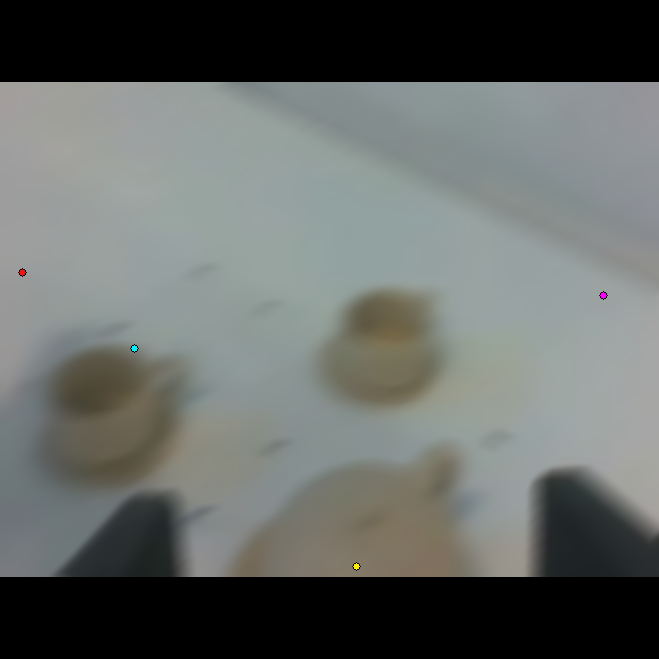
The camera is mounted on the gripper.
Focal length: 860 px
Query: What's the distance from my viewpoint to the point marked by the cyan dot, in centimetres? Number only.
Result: 53.5
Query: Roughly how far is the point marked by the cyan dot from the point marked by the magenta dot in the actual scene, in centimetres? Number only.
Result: 32.1
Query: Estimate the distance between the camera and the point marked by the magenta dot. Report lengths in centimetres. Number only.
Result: 60.7
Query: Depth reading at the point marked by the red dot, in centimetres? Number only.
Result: 58.4
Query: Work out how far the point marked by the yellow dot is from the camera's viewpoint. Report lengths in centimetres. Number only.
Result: 35.3
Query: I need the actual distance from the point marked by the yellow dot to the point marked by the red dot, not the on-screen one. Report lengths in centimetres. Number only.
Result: 34.5
